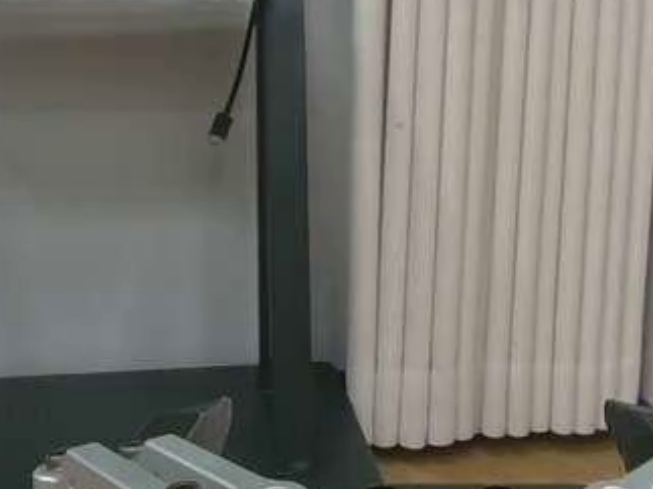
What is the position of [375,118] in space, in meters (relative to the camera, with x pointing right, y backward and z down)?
(0.058, -0.923, -0.148)

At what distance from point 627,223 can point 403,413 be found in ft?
1.213

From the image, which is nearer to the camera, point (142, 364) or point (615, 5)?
point (615, 5)

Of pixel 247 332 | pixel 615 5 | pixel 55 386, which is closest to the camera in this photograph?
pixel 615 5

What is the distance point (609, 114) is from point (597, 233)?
148mm

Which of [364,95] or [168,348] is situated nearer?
[364,95]

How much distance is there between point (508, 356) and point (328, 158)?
1.137 feet

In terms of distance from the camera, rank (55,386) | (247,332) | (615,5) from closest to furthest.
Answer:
(615,5) → (55,386) → (247,332)

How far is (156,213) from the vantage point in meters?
1.058

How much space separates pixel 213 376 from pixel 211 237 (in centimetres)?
18.6

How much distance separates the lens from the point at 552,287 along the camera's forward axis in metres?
0.978

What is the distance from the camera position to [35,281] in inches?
41.77

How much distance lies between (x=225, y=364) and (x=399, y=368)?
0.874 ft

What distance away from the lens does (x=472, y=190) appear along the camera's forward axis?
3.084 feet

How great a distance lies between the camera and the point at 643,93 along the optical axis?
93.5cm

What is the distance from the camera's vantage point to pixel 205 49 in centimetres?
101.3

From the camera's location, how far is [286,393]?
0.798 metres

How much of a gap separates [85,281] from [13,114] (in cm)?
23.3

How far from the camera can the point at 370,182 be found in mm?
937

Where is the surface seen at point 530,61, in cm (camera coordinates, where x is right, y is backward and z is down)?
(24.1, -91.3, -21.5)

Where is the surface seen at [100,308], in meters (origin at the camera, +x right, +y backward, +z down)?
(-0.301, -1.079, 0.086)

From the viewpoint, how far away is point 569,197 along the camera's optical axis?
95.3cm

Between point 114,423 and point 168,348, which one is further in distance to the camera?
point 168,348
